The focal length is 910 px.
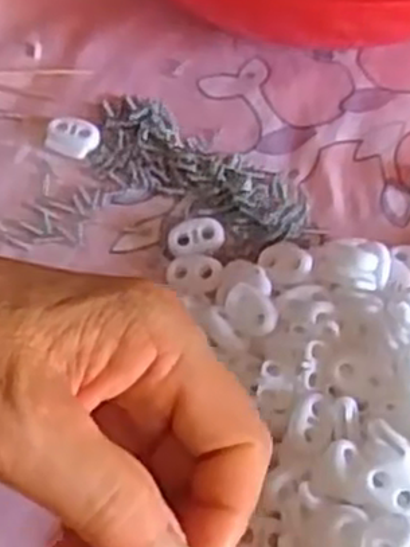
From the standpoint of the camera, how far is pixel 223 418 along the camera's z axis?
236mm

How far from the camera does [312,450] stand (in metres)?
0.303

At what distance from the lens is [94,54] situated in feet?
1.422

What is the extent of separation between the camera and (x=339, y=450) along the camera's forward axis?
29.3 cm

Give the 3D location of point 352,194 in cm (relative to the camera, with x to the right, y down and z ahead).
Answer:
(6.3, -3.4, 39.2)

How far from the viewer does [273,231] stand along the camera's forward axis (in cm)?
37.5

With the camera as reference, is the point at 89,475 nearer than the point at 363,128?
Yes

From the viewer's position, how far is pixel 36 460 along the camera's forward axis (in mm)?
208

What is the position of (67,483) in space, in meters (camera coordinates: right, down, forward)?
(-0.032, 0.049, 0.210)

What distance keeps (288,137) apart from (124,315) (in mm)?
199

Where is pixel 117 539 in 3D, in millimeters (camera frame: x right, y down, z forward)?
(-21, 65, 217)

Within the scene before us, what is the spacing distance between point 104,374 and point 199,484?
39mm

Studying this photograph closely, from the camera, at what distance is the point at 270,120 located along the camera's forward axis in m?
0.413

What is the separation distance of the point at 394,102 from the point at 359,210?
62 mm

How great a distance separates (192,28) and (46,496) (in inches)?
11.34

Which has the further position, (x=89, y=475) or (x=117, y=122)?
(x=117, y=122)

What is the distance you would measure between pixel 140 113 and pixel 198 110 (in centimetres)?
2.7

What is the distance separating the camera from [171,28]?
444mm

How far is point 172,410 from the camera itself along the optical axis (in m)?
0.240

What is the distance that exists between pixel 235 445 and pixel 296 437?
75mm
